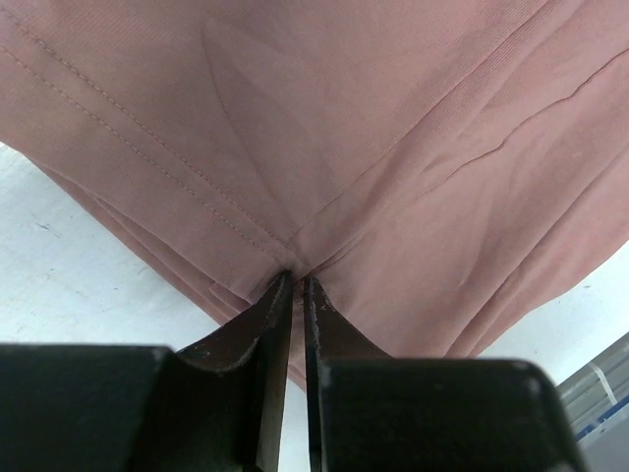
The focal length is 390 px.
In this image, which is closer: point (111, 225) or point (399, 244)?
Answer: point (111, 225)
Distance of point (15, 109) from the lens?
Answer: about 10.4 cm
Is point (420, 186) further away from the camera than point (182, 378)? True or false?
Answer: true
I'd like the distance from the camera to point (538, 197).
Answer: about 16.6 cm
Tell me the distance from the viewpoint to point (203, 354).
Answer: about 7.4 cm
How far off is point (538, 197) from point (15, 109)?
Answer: about 19.0 cm
